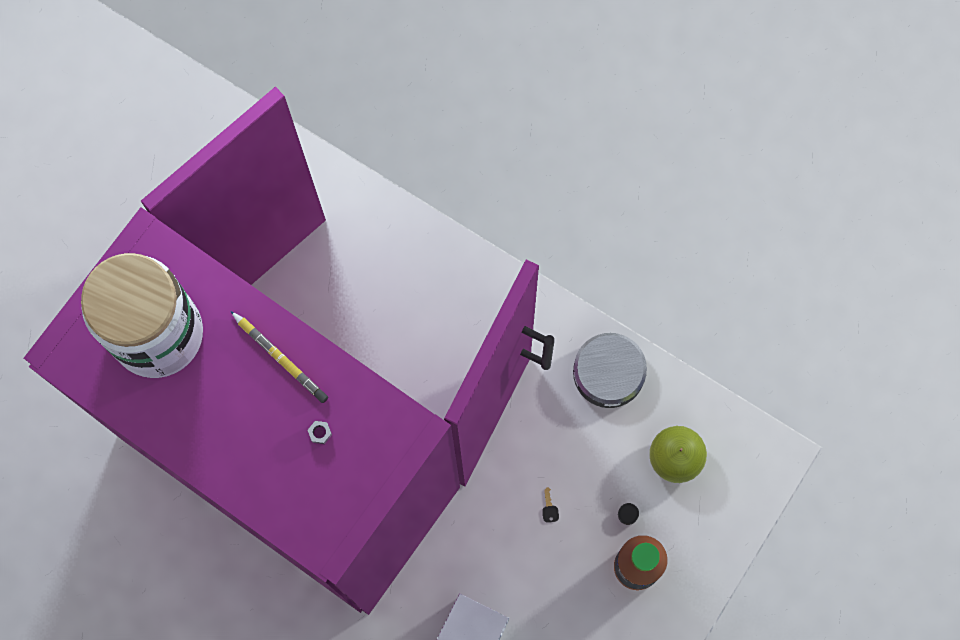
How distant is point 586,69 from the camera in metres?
3.248

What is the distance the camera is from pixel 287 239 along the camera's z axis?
2.195 meters

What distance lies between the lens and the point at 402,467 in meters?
1.731

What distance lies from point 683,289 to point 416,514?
130.8 centimetres

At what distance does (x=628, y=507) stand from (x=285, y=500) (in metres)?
0.561

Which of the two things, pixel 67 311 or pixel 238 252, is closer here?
pixel 67 311

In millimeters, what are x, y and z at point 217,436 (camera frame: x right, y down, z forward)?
(-244, 108, 1739)

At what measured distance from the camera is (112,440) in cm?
219.7

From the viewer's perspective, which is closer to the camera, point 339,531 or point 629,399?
point 339,531

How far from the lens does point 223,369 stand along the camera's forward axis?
1753 millimetres

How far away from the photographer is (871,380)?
3125mm

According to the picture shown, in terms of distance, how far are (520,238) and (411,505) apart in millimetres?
1373

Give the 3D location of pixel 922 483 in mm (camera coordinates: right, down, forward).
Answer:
(731, 270, 3087)

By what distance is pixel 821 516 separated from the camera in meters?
3.076

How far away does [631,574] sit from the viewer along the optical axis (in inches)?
81.07

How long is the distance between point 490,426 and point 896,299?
125.6 cm

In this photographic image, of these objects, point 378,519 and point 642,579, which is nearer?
point 378,519
